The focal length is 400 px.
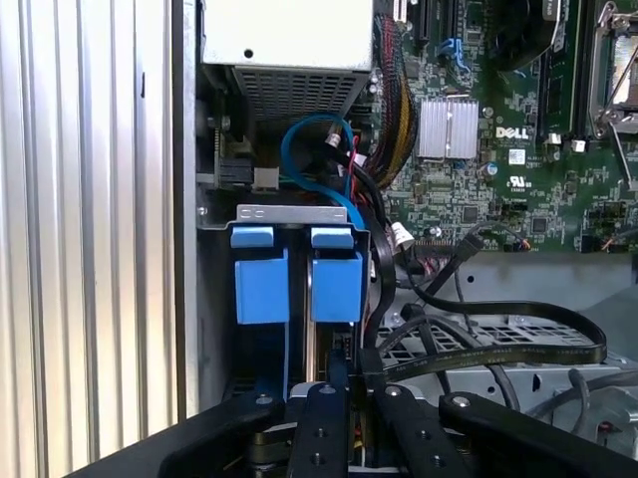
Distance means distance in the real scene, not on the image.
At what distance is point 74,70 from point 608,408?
1.313ft

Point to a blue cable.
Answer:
(314, 148)

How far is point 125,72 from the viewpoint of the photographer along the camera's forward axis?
0.294 m

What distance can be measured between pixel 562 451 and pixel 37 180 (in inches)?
13.72

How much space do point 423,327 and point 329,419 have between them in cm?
15.9

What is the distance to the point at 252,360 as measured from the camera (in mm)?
291

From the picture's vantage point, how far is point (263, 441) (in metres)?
0.103

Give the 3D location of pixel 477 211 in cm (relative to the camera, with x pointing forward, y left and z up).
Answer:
(30.3, -12.1, 2.4)

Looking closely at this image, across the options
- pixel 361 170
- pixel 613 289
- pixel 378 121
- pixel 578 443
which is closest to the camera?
pixel 578 443

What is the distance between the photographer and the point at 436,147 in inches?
11.38

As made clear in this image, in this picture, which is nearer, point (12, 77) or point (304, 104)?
point (304, 104)

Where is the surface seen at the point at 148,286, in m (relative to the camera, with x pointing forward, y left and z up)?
(0.308, 0.135, -0.034)

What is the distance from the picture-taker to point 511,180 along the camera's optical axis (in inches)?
11.94

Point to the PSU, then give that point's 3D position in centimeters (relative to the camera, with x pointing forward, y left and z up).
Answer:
[288,49], at (14.2, 1.1, 7.0)

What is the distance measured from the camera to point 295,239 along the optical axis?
16.6cm

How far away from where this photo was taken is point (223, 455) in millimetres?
98

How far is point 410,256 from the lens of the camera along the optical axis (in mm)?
299

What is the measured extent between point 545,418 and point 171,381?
266 mm

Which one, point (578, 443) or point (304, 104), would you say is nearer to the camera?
point (578, 443)
